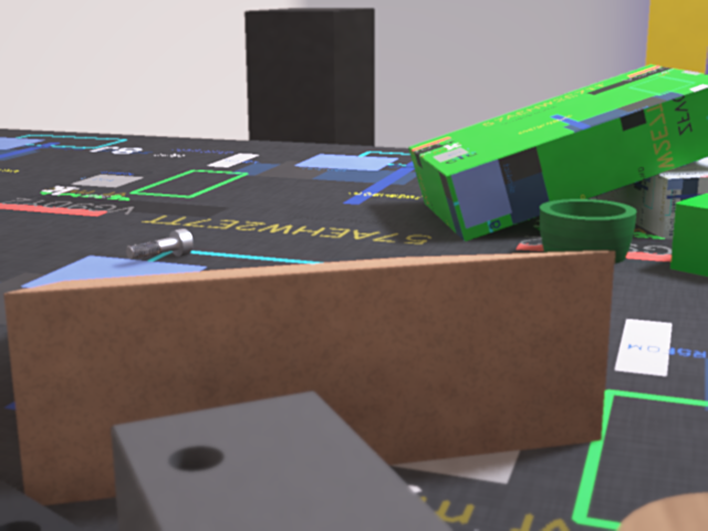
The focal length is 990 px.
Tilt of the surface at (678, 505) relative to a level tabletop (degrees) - 0°
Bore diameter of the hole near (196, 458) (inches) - 0.4 in
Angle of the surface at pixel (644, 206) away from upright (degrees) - 0°
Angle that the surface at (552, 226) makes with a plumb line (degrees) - 4°
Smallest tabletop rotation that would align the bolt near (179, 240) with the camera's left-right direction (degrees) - 42°
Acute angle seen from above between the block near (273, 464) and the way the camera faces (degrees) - 23°
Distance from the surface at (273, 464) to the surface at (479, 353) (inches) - 3.2 in
